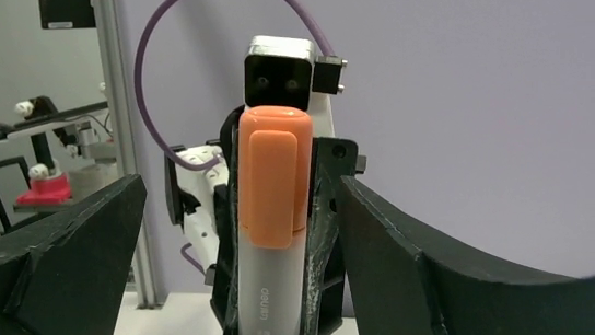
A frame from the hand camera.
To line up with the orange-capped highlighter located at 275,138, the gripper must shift right.
